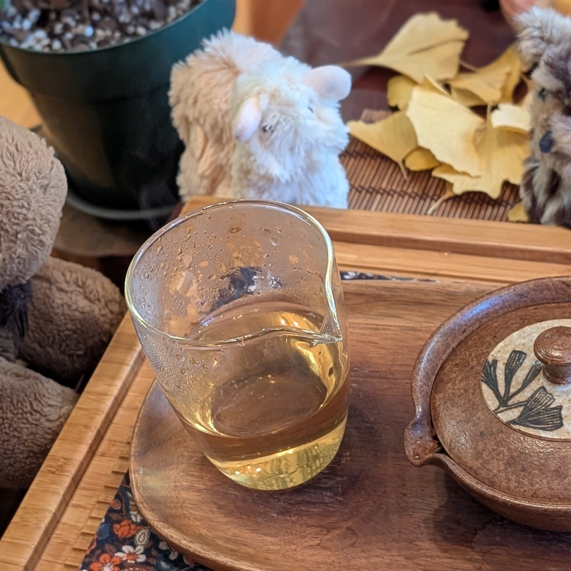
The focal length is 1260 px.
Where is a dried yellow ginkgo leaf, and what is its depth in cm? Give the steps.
Location: (422, 48)
Opposite edges: (344, 64), (468, 37)
Span in pixels = √((468 − 344)² + (64 − 37)²) = 127 px
Real span ≈ 6.3 cm
Depth = focal length × real span / span in pixels = 1260 × 6.3 / 127 = 62.5 cm
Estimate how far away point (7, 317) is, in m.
0.466
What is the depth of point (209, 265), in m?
0.415
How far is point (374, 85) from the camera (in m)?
0.618
